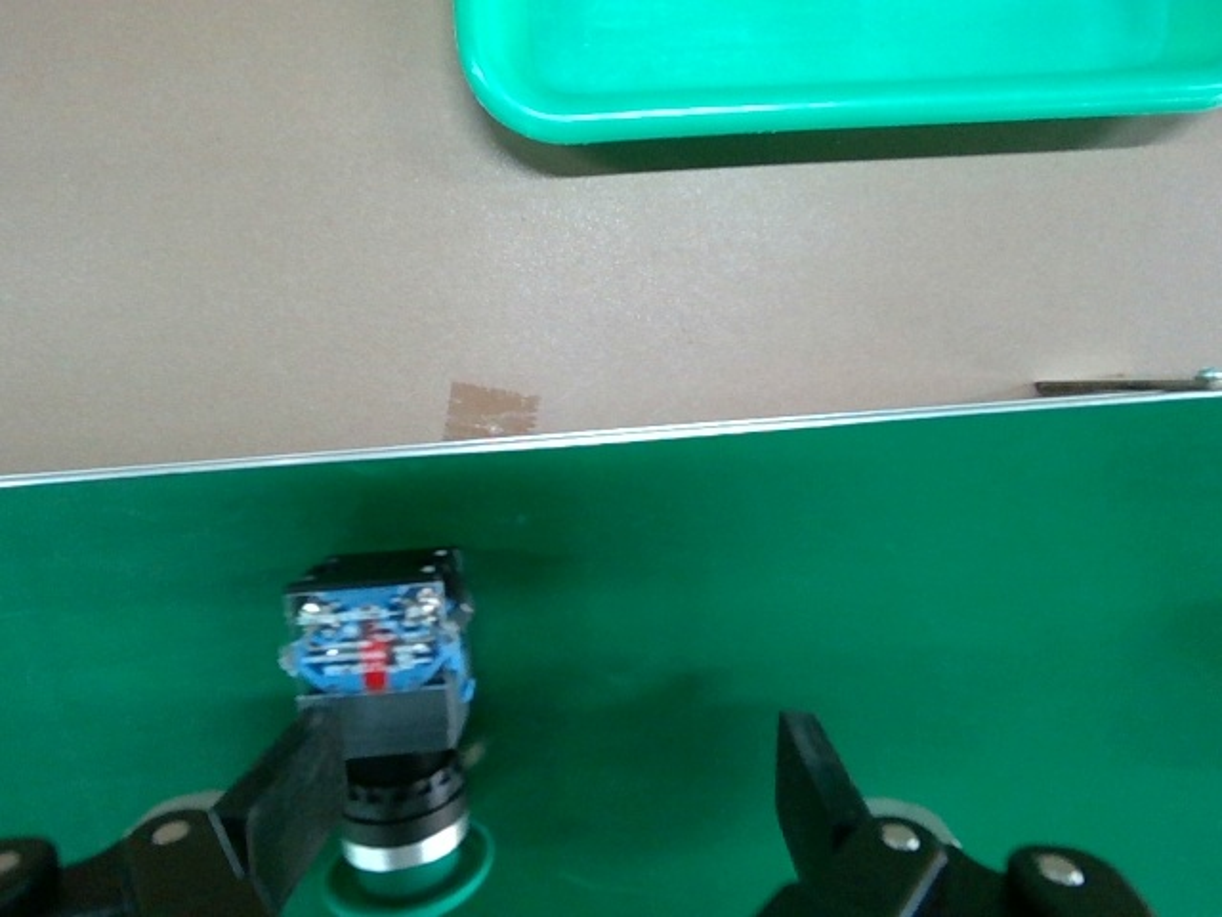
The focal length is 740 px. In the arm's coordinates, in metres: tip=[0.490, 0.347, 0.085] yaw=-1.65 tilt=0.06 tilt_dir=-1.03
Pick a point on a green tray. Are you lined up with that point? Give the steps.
Green tray: pixel (575, 71)
Where the gripper would land: (567, 692)
Offset right in the picture ~ 0.006 m
Offset up in the picture ~ 0.178 m
Picture right, in the arm's axes = (cos(yaw), sin(yaw)) = (cos(-1.65), sin(-1.65)) = (-0.079, -0.997)
Picture up, in the arm's axes = (-sin(yaw), cos(yaw)) = (0.997, -0.079)
Move = offset right * picture right + offset up * picture up = 0.006 * (-0.079, -0.997) + 0.178 * (0.997, -0.079) = (0.177, -0.020) m
Target = tip + move = (0.490, 0.347) + (0.177, -0.020) = (0.667, 0.327) m
Distance to move = sqrt(0.177**2 + (-0.020)**2) = 0.178 m
Lined up (within 0.02 m)? 0.178 >= 0.02, so no
